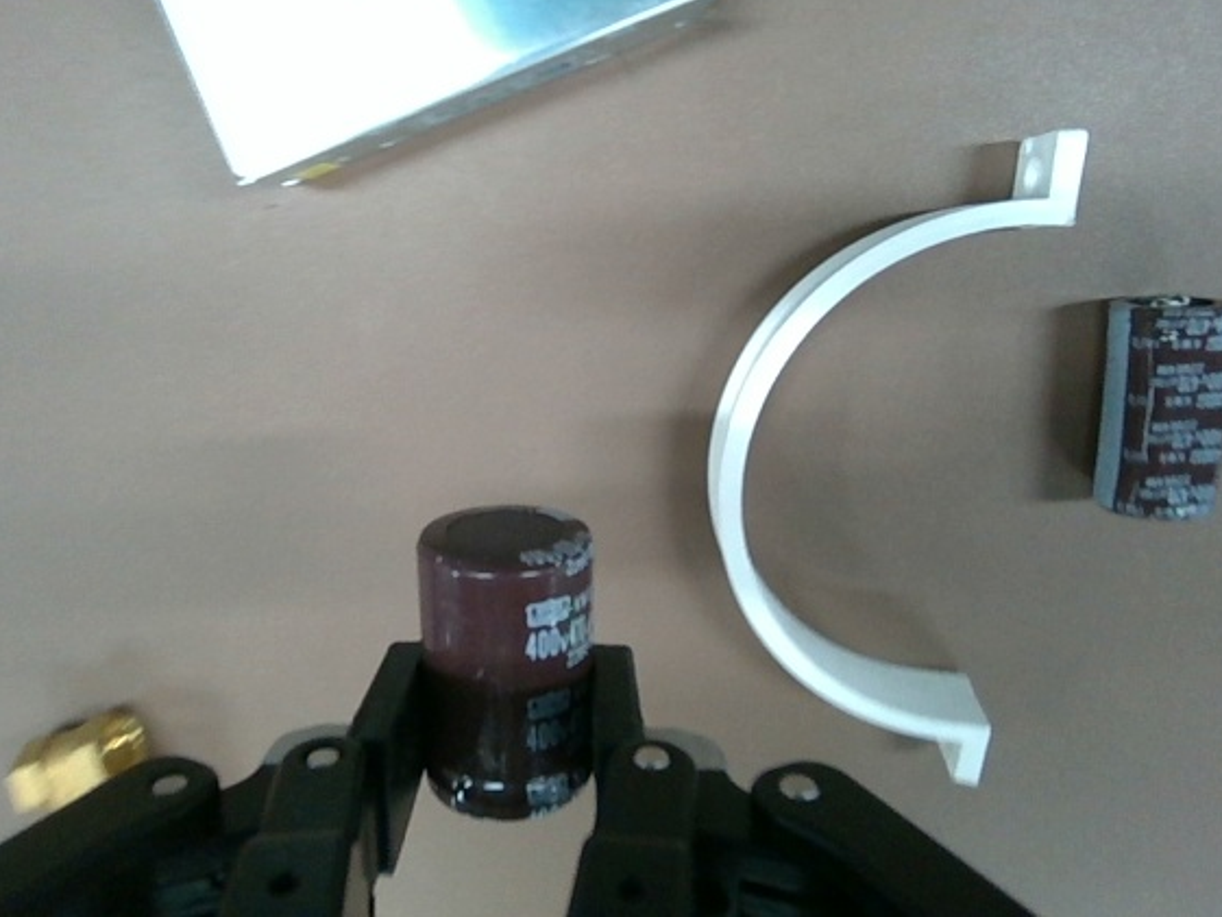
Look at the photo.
**is the dark brown capacitor at (506, 637) thinner than 6.1 cm across**
yes

**What is the length of the dark brown capacitor at (506, 637) at its widest or tallest, whichever is longer? Roughly is fine. Reply in plain English.**
The actual length of the dark brown capacitor at (506, 637) is close to 5 cm.

**From the camera's point of view, is the dark brown capacitor at (506, 637) or the table at (902, 460) farther away? Reply in plain English.**
Of the two, the table at (902, 460) and the dark brown capacitor at (506, 637), the farther is the table.

**I want to know how far the brass fitting at (75, 752) is from the camera. Roughly is fine. Reply in plain English.**
By my estimate, the brass fitting at (75, 752) is 28 cm from the camera.

